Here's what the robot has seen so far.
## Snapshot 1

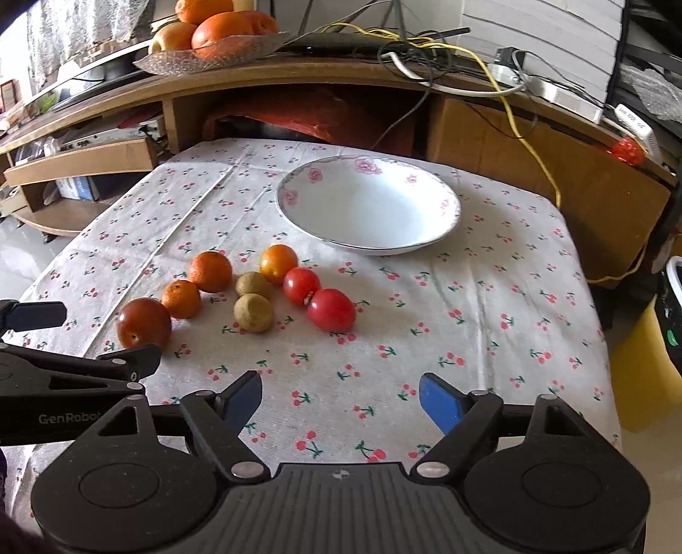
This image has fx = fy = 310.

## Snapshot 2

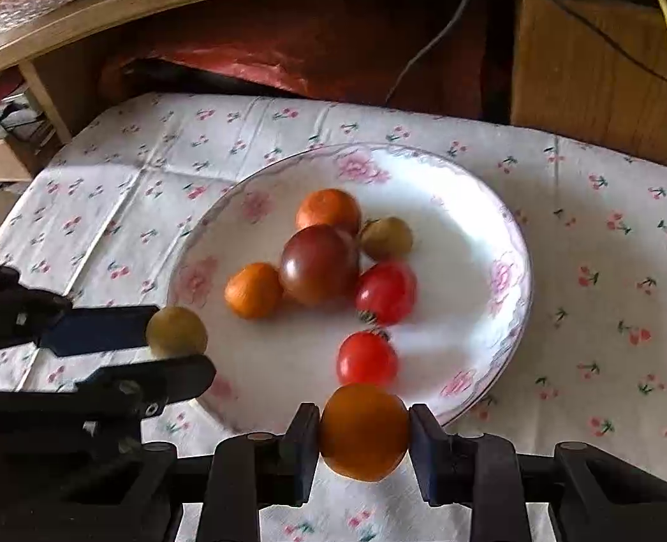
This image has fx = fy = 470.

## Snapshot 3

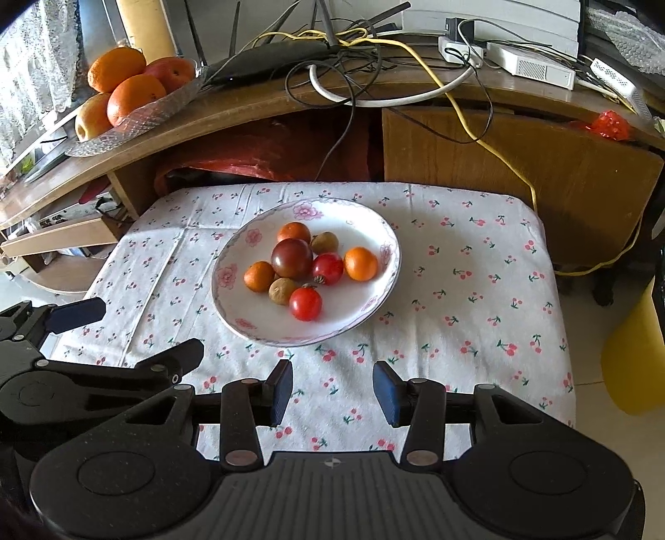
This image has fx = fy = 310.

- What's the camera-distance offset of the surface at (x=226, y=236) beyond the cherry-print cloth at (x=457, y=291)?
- 9.4 centimetres.
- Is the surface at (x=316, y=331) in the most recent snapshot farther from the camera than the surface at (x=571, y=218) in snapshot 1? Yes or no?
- No.
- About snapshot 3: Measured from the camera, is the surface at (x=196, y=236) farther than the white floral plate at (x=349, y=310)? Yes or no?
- Yes.
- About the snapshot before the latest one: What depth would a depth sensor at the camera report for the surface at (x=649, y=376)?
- 19.2 centimetres.
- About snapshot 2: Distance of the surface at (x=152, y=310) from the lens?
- 18.3 centimetres.
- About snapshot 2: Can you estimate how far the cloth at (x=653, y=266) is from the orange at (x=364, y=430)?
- 20.3 centimetres.
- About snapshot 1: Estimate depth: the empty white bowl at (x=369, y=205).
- 33.2 centimetres.
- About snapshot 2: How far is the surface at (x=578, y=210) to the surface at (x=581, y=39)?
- 10.5 centimetres.
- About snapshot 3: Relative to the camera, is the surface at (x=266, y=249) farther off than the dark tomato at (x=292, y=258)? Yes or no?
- Yes.
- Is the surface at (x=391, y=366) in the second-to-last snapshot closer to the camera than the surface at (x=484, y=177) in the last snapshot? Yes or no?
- Yes.
